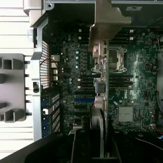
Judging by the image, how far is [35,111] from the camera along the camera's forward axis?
9.77 inches

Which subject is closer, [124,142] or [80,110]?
[124,142]

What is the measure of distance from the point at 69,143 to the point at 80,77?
0.293m

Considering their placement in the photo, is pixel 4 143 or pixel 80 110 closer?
pixel 80 110

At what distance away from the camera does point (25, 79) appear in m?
0.419

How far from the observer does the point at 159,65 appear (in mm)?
382

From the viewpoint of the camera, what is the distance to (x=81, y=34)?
37.4cm

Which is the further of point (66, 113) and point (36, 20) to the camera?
point (66, 113)

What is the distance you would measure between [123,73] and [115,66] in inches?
1.18

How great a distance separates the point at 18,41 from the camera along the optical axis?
414 millimetres

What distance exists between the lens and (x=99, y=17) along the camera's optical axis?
0.088 m

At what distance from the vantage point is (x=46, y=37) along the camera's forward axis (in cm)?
32.0

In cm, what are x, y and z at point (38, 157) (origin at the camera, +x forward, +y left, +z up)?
(8.3, 2.7, -4.7)

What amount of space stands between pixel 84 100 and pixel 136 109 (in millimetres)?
156

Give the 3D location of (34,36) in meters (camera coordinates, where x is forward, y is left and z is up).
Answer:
(0.258, 0.089, 0.085)

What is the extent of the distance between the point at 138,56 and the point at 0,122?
0.467m

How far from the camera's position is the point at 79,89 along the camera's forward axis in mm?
391
